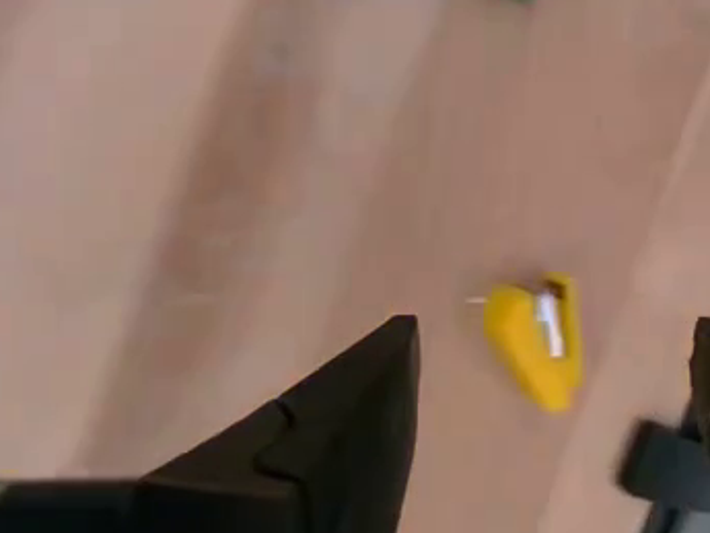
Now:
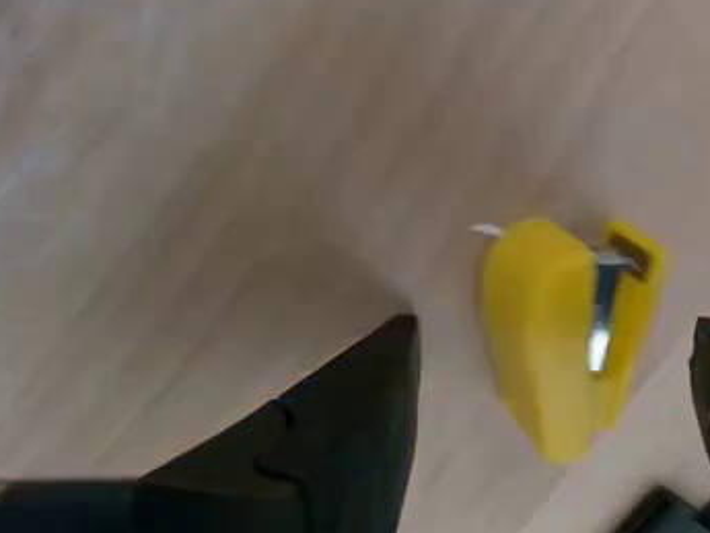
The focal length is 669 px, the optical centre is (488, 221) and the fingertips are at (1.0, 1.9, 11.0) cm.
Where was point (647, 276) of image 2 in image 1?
[565, 295]
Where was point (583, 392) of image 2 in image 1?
[554, 370]
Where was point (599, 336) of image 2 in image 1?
[554, 336]
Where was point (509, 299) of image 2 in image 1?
[495, 331]
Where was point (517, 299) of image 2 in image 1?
[499, 329]
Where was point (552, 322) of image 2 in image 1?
[522, 336]
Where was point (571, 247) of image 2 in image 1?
[522, 296]
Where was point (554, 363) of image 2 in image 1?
[531, 358]
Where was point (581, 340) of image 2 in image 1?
[542, 342]
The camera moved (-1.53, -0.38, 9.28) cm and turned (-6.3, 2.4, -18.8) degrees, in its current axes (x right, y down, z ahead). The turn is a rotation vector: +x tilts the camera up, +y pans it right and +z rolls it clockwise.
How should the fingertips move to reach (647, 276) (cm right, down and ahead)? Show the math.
Same point in image 1: (565, 295)
Lens distortion: small
Without the rotation = (565, 295) rotated by (6.3, -2.4, 18.8) degrees = (521, 238)
Shift in x = 521 - 647 = -126 px
Pixels from centre = 521 - 488 = 33 px
Depth = (focal length × move right - pixels from centre × move ahead) / shift = (669 × (-1.53) - 33 × 9.28) / (-126) = (-1023.57 - 306.24) / (-126) = -1329.81 / (-126) = 10.6 cm
Right of the camera = (x - centre x) × depth / focal length = (647 - 488) × 10.6 / 669 = 2.5 cm
Down from the camera = (y - centre y) × depth / focal length = (276 - 221) × 10.6 / 669 = 0.9 cm
Offset = (right, down, depth) - fingertips = (2.5, 0.9, 10.6) - (1.0, 1.9, 11.0) = (1.5, -1.0, -0.4) cm
If I closed now, would that point be between the fingertips? maybe
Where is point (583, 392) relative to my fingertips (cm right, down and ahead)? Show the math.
Same point in image 1: (554, 370)
Lens distortion: small
Without the rotation = (554, 370) rotated by (6.3, -2.4, 18.8) degrees = (487, 304)
Shift in x = 487 - 583 = -96 px
Pixels from centre = 487 - 488 = -1 px
Depth = (focal length × move right - pixels from centre × move ahead) / shift = (669 × (-1.53) - (-1) × 9.28) / (-96) = (-1023.57 - (-9.28)) / (-96) = -1014.29 / (-96) = 10.6 cm
Right of the camera = (x - centre x) × depth / focal length = (583 - 488) × 10.6 / 669 = 1.5 cm
Down from the camera = (y - centre y) × depth / focal length = (392 - 221) × 10.6 / 669 = 2.7 cm
Offset = (right, down, depth) - fingertips = (1.5, 2.7, 10.6) - (1.0, 1.9, 11.0) = (0.5, 0.8, -0.4) cm
If I closed now, would that point be between the fingertips? yes
